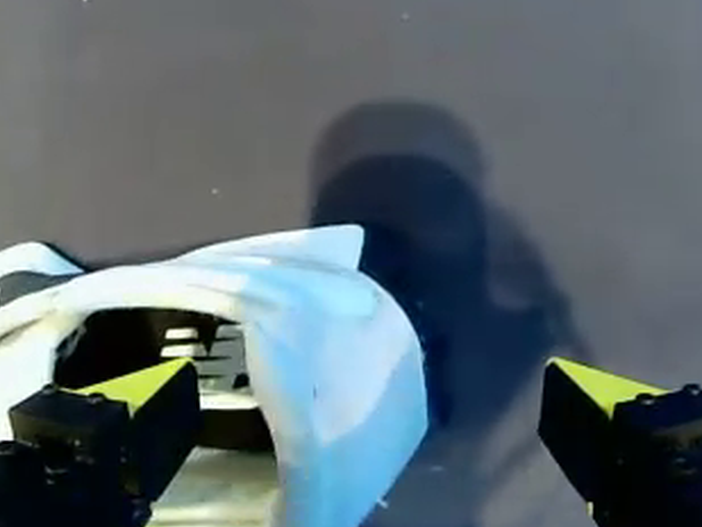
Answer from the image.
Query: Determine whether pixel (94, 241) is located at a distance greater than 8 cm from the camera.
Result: Yes.
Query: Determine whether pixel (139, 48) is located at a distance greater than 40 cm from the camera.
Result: No.
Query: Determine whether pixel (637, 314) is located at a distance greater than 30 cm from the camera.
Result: No.
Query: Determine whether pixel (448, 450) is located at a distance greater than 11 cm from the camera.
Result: Yes.
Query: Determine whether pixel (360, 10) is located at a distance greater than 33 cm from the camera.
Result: No.
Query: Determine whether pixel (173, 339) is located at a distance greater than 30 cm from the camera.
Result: No.
